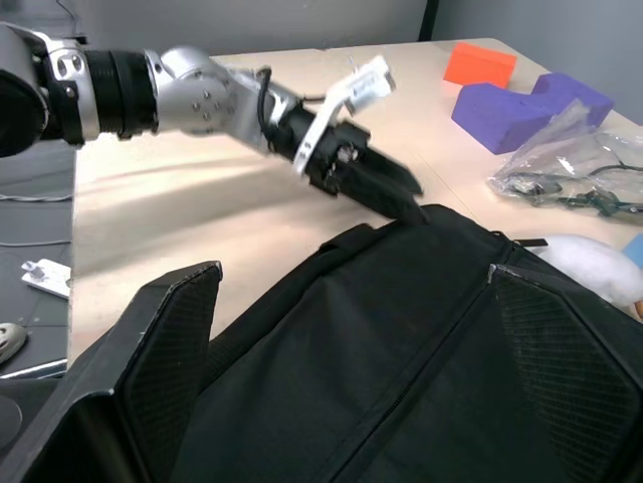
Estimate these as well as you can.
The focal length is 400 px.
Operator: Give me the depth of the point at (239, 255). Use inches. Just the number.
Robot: 13.6
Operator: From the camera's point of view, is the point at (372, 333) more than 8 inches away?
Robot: Yes
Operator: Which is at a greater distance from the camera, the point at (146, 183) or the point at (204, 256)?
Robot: point at (146, 183)
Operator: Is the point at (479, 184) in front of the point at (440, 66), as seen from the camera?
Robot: Yes
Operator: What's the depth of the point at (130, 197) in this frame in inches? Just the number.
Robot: 15.1
